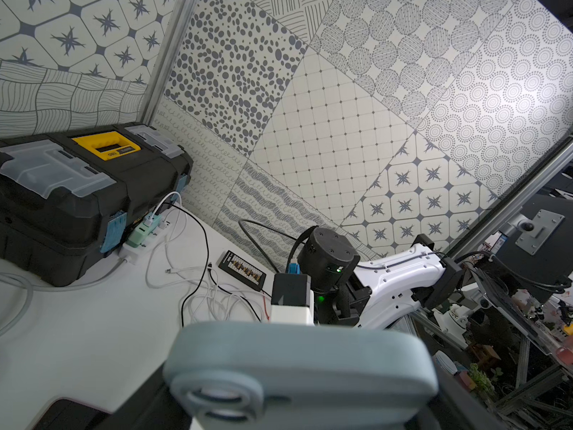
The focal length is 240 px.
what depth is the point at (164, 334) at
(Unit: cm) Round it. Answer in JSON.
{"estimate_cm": 50}
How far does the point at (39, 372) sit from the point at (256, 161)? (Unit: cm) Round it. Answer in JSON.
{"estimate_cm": 61}
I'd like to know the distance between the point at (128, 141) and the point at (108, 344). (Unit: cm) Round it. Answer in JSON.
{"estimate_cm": 42}
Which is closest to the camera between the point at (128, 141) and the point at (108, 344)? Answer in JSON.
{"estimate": "point at (108, 344)"}
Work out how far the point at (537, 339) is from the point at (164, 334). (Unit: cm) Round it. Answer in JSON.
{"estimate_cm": 90}
